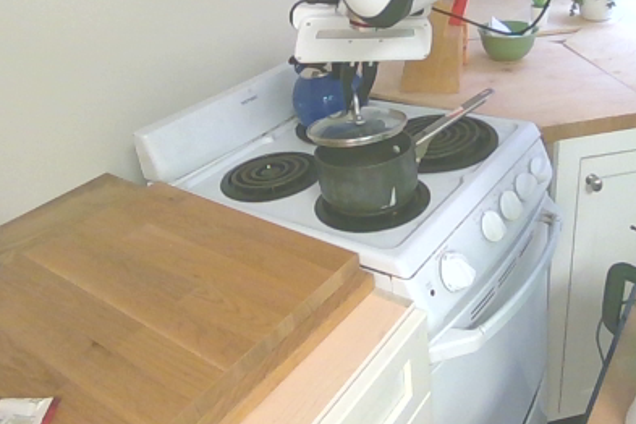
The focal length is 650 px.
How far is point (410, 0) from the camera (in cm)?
71.0
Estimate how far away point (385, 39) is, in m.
0.922
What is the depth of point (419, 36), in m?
0.929
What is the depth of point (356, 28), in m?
0.892
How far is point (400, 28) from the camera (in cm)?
91.6
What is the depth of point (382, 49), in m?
0.931
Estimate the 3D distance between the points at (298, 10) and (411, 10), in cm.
20.6
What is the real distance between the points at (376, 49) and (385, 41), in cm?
1.8
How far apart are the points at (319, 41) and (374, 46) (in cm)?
8.0
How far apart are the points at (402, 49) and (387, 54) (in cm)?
2.2
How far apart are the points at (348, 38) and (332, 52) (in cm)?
3.1
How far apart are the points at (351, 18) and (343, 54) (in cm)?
6.7
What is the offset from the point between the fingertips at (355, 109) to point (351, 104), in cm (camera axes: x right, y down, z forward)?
-0.5, -0.7, -2.1
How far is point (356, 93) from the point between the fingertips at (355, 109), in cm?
4.0
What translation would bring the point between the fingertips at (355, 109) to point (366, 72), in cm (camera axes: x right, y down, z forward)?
1.8, -5.4, -5.2
